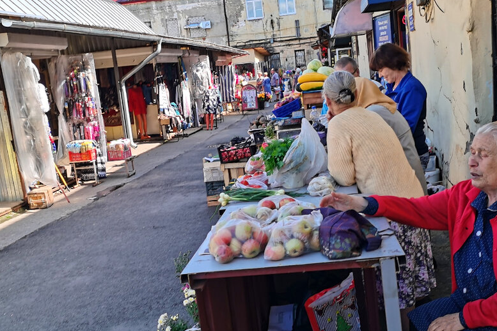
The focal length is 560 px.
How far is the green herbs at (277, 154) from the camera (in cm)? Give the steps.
Endpoints: (272, 140), (272, 173)
Physical span: about 23.1 cm
Apparent span = 173 - 140 = 33 px
Distance = focal length * physical span / apparent span = 560 * 23.1 / 33 = 392.0 cm
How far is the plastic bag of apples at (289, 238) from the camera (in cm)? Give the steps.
Endpoints: (264, 258), (318, 210)
Physical span: about 30.5 cm
Apparent span = sqrt((318 - 264)^2 + (258 - 210)^2) = 72 px
Distance = focal length * physical span / apparent span = 560 * 30.5 / 72 = 237.2 cm
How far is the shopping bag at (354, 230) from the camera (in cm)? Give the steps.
Endpoints: (318, 237), (381, 238)
Physical span: about 25.2 cm
Apparent span = sqrt((381 - 318)^2 + (238 - 237)^2) = 63 px
Distance = focal length * physical span / apparent span = 560 * 25.2 / 63 = 224.0 cm
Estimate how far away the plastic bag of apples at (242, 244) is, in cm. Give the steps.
Endpoints: (209, 241), (267, 240)
Physical span: about 24.8 cm
Apparent span = sqrt((267 - 209)^2 + (241 - 240)^2) = 58 px
Distance = focal length * physical span / apparent span = 560 * 24.8 / 58 = 239.4 cm
